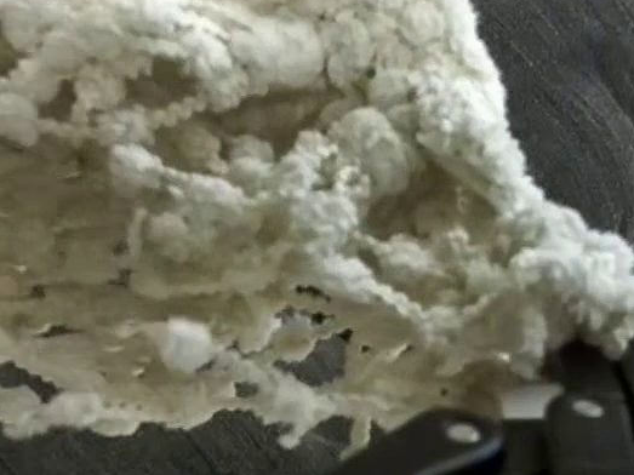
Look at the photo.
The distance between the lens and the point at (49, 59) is 0.132 m.
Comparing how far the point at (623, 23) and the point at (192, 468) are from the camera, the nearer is the point at (192, 468).
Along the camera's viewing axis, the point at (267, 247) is 0.145 m out.
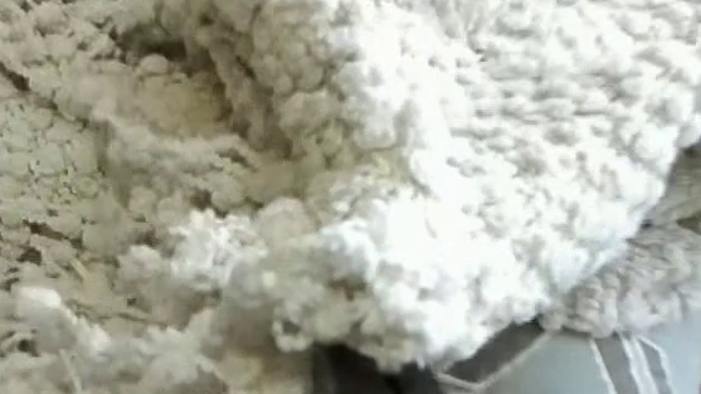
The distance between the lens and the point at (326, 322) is 0.160 m.
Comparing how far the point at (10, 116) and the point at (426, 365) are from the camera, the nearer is the point at (426, 365).
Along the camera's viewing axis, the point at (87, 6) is 0.368 m out.
